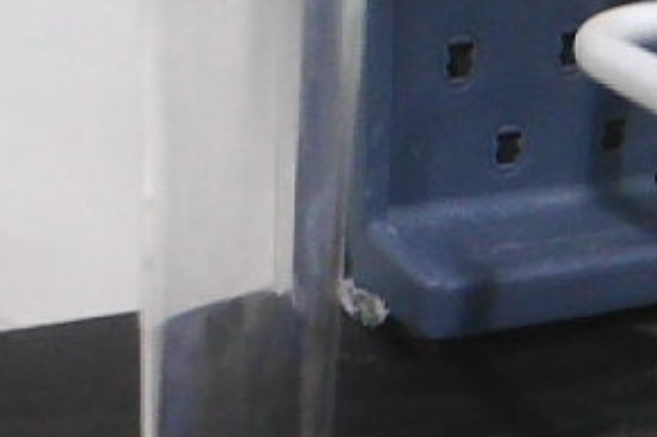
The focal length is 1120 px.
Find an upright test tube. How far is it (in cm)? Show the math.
Pixel: (239, 243)
Edges: (141, 381), (334, 381)
Size in pixels = 334 - 141 = 193 px
Physical size ≈ 1.7 cm
Distance from the camera = focal length × physical size / size in pixels = 1120 × 1.7 / 193 = 9.9 cm
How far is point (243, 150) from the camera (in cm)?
9.0
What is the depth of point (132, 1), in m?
0.586
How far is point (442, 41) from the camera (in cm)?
61.2
